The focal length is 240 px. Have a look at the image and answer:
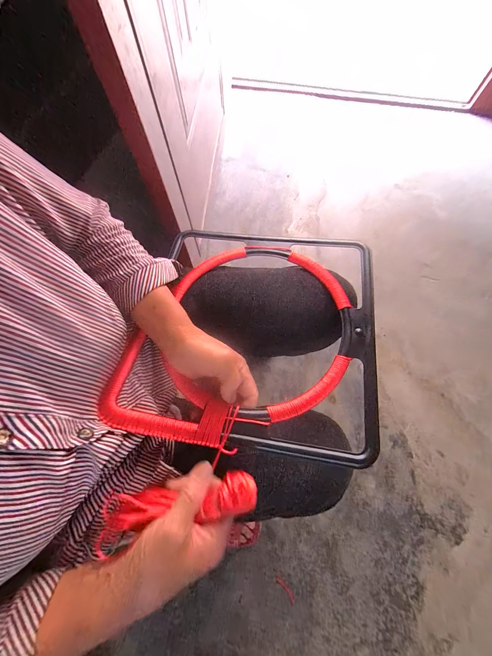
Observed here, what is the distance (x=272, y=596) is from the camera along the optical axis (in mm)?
572

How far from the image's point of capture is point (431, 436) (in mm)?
681

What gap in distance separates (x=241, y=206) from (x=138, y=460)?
3.528 ft

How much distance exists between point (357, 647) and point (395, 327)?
0.804 metres

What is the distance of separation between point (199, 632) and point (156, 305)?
2.438 feet

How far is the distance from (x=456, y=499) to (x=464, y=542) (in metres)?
0.088

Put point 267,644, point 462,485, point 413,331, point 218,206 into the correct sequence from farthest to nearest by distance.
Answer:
point 218,206, point 413,331, point 462,485, point 267,644

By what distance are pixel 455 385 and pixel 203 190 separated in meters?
1.098

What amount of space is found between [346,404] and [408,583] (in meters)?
0.410

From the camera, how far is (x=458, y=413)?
70.2cm

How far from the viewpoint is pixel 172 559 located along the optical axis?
0.726 feet

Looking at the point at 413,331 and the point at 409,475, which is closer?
the point at 409,475

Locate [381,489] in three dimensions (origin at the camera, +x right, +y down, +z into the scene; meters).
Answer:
(0.357, 0.425, 0.639)

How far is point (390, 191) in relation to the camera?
1.117 m

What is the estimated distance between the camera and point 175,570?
0.220 metres

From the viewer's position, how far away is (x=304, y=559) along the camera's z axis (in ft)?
1.962

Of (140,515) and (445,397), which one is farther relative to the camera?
(445,397)

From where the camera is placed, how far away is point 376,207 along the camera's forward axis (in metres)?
1.012

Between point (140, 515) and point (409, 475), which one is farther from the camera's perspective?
point (409, 475)

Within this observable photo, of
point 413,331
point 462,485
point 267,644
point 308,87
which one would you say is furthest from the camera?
point 308,87

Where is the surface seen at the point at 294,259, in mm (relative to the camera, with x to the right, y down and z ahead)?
(77, -112, 388)

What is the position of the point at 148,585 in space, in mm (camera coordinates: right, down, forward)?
(-85, 223, 215)

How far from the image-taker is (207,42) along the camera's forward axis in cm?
61.7
